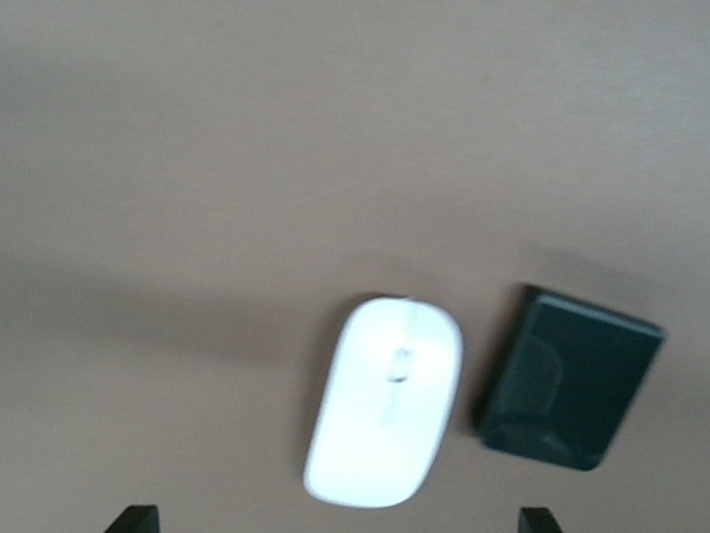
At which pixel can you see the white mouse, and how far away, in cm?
[385,403], 26.6 cm

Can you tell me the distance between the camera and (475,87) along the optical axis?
10.11 inches

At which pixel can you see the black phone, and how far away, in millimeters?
(569, 379), 283 millimeters

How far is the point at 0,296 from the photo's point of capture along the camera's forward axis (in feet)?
0.865

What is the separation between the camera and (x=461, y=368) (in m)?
0.291

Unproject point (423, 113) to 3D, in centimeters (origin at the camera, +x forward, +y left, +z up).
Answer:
(25.8, -2.9, 6.3)

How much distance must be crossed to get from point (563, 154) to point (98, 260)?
0.206 metres

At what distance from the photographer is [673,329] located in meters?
0.295

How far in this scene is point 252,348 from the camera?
27.9 centimetres

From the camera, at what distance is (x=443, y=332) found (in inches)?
10.43

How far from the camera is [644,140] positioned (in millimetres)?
269

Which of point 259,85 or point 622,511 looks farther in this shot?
point 622,511

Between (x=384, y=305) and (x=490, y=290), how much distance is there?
54 millimetres

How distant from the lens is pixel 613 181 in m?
0.273

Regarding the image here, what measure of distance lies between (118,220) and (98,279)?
0.028m

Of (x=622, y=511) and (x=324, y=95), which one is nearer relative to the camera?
(x=324, y=95)

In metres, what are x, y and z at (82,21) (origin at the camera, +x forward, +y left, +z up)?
(0.239, 0.102, 0.092)

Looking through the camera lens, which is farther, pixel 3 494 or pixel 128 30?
pixel 3 494

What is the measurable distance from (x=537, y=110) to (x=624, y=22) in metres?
0.049
